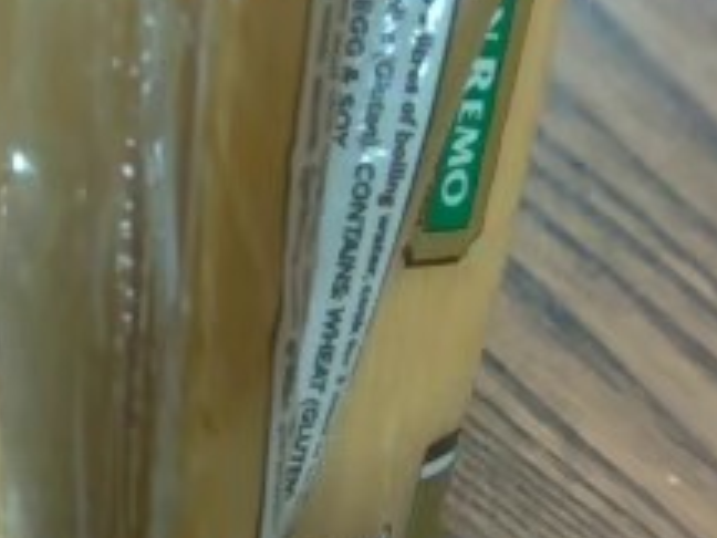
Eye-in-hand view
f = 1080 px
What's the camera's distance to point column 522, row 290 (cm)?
Approx. 15.1 cm.
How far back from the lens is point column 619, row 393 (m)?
Approx. 0.157 m.
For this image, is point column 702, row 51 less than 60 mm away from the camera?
No.
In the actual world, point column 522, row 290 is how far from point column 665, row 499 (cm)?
Approx. 3.8 cm.
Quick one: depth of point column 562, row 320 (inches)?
Approx. 6.0 in.
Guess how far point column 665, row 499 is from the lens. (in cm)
Approx. 16.2 cm.
